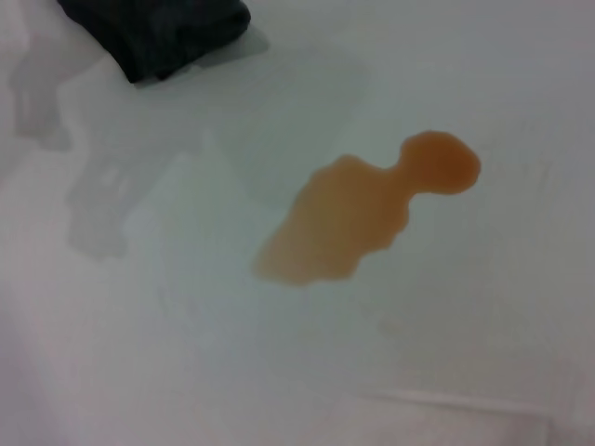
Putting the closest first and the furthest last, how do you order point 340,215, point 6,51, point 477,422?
1. point 477,422
2. point 340,215
3. point 6,51

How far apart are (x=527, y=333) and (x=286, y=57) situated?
20.2 cm

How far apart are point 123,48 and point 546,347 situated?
0.275 m

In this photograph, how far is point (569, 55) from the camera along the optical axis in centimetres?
31.9

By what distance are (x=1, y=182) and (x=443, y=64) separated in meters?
0.255

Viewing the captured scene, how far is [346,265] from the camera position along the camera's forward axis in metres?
0.272

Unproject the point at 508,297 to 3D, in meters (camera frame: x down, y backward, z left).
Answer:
(0.033, -0.259, -0.093)

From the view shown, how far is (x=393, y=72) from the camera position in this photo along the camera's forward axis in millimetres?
324

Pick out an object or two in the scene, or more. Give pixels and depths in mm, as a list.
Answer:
- rag [157,33]: 317 mm
- stains [363,210]: 285 mm

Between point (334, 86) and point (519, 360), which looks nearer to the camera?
point (519, 360)

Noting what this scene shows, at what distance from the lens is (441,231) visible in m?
0.276

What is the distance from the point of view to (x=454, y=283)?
26.4 centimetres

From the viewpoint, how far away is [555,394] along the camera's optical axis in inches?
9.40

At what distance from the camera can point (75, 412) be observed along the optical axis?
0.828ft

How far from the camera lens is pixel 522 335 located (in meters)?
0.251

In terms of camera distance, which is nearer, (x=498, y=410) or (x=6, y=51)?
(x=498, y=410)

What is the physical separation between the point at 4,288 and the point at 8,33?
0.575 ft

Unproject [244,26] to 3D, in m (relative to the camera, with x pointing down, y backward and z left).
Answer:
(-0.111, -0.318, 0.033)
